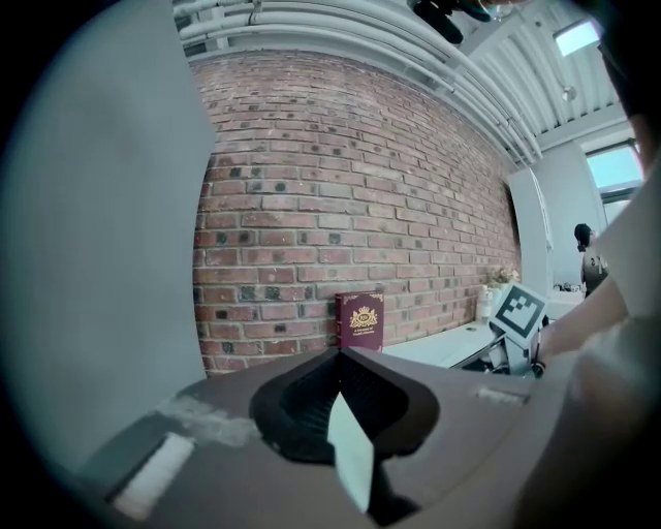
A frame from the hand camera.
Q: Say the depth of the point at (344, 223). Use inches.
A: 20.4
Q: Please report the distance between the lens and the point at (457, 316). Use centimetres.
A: 65.4
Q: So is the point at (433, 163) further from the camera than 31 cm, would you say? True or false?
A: True.
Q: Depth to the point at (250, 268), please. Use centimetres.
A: 44.2
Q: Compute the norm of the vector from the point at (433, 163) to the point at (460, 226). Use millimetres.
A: 361
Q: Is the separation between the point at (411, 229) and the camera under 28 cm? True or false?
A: False.
